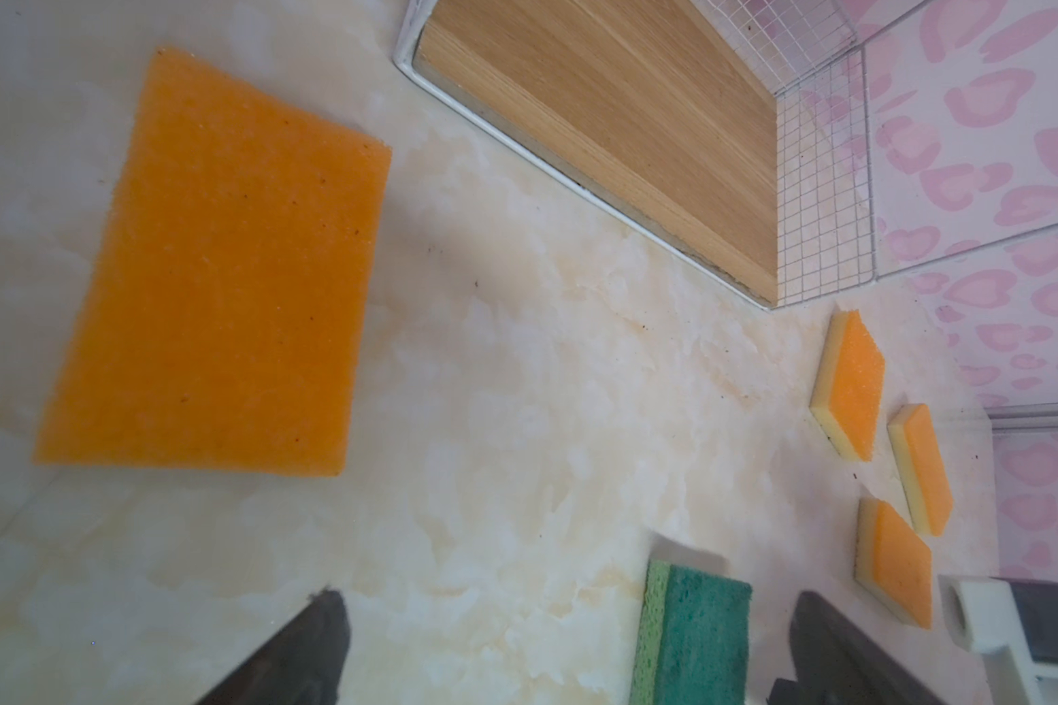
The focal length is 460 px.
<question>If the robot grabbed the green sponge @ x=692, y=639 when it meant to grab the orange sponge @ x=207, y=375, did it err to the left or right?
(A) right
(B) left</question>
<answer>A</answer>
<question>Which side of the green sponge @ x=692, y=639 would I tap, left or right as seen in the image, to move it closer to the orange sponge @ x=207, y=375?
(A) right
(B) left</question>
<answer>A</answer>
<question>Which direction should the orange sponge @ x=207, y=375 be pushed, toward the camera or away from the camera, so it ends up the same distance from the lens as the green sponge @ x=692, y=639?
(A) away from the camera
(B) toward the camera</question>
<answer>A</answer>
